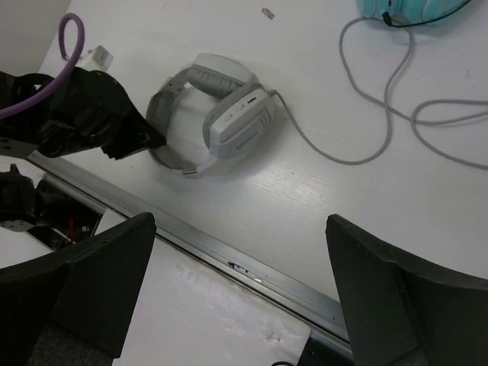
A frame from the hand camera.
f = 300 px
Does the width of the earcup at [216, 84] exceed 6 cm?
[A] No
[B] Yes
A
